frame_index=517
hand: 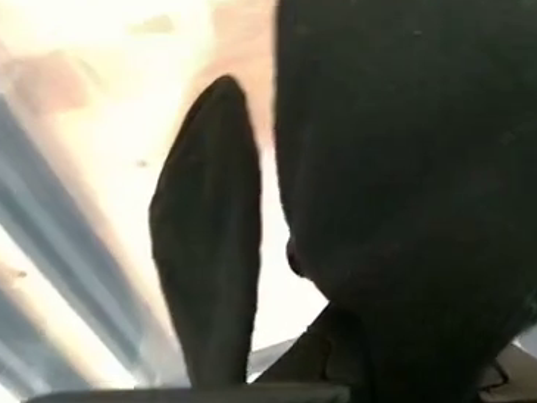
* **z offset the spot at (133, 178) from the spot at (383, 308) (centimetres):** 15.2
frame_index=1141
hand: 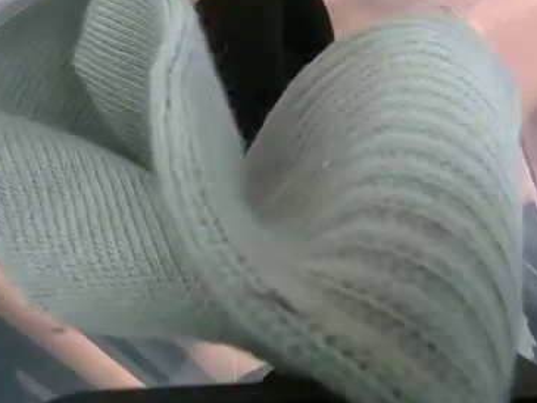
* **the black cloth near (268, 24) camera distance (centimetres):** 17.6
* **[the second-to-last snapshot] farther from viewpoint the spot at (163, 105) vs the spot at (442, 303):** spot at (163, 105)
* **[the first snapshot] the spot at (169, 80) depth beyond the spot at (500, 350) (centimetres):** 13.3
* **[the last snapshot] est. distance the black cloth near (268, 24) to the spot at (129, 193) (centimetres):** 11.7
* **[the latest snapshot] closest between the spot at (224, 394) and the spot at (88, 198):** spot at (224, 394)
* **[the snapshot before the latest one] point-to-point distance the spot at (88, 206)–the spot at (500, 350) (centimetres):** 20.1
